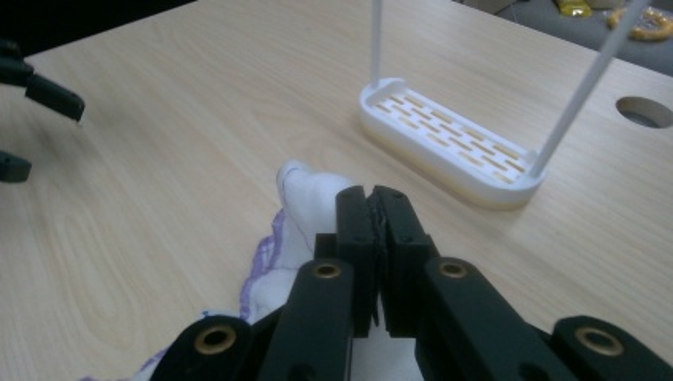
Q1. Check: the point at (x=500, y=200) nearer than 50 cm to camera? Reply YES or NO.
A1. YES

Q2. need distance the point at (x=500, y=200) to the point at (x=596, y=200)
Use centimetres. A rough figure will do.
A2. Around 8 cm

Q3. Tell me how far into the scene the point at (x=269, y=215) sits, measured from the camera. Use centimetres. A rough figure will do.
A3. Around 26 cm

